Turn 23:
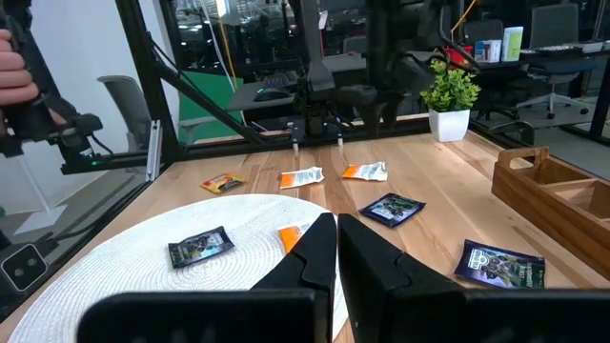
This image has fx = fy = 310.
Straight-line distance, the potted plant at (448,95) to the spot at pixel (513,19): 3.8 m.
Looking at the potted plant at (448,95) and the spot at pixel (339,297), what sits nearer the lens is the spot at pixel (339,297).
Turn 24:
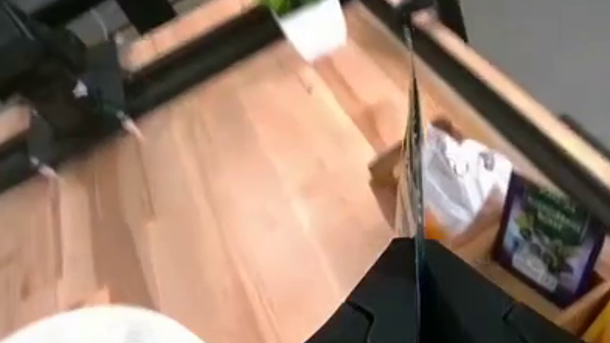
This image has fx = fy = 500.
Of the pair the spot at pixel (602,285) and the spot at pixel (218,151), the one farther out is the spot at pixel (218,151).
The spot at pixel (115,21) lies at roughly 0.9 m from the camera.
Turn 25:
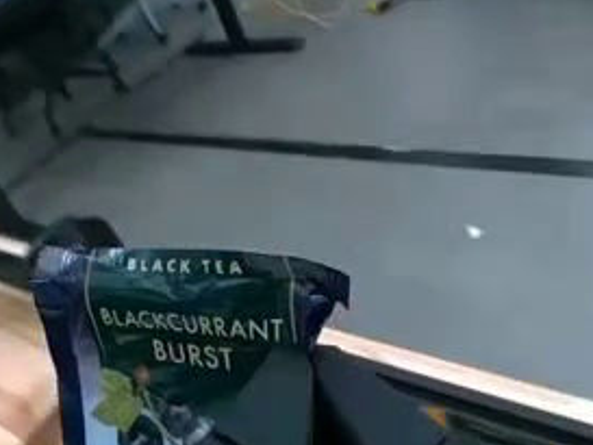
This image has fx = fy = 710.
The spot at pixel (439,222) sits 1.8 m from the camera.
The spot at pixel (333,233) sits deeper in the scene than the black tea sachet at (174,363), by 1.8 m.
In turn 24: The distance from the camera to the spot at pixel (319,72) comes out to 0.6 m.
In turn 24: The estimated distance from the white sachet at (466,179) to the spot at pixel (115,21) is 0.8 m.
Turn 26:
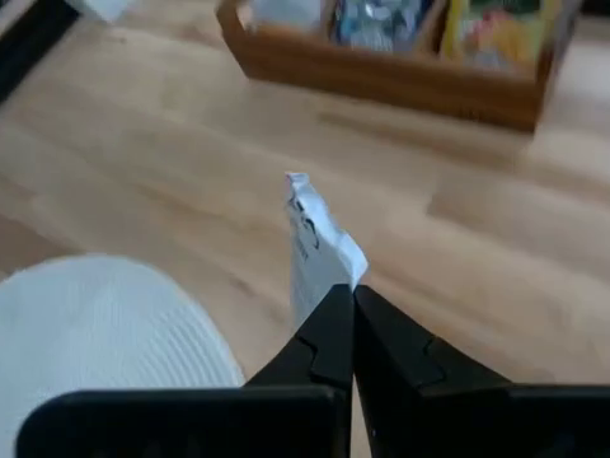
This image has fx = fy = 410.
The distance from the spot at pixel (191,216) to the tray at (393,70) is 0.2 m.
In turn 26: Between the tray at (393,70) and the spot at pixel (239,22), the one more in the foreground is the tray at (393,70).
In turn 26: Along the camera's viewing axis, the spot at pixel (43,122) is 0.4 m out.
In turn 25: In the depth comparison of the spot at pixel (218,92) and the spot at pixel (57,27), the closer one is the spot at pixel (218,92).
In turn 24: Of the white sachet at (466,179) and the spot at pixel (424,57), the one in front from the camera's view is the white sachet at (466,179).
